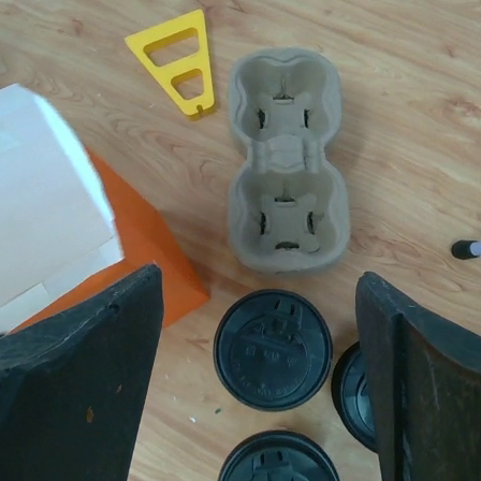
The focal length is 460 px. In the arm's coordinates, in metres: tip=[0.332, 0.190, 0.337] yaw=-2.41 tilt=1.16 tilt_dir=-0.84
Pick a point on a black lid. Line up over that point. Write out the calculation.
Black lid: at (273, 340)
Going straight down, the gripper lands at: (274, 321)
Gap right in the picture ~ 0.000 m
Gap up in the picture ~ -0.013 m
Picture right, in the arm's axes = (cos(yaw), sin(yaw)) = (cos(-2.41), sin(-2.41)) = (-0.744, -0.668)
Picture up, in the arm's axes = (-sin(yaw), cos(yaw)) = (0.668, -0.744)
Move = gap right * picture right + gap up * picture up = 0.000 * (-0.744, -0.668) + (-0.013) * (0.668, -0.744) = (-0.009, 0.010) m
Target = tip + move = (0.332, 0.190) + (-0.009, 0.010) = (0.323, 0.200) m
Length of the move = sqrt((-0.009)**2 + 0.010**2) = 0.013 m
Lined up before moving (within 0.02 m)? 0.013 < 0.02, so yes
